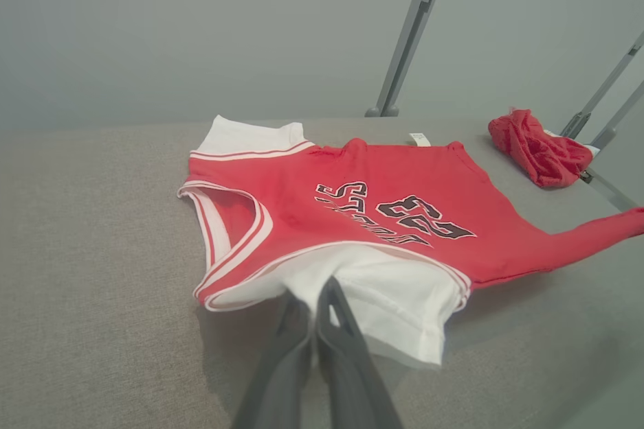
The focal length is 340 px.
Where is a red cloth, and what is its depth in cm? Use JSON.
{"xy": [554, 158], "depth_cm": 50.6}
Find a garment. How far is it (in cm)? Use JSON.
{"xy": [389, 216], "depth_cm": 37.3}
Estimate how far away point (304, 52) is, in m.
0.719
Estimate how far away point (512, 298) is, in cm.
35.8
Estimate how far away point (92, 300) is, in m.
0.255
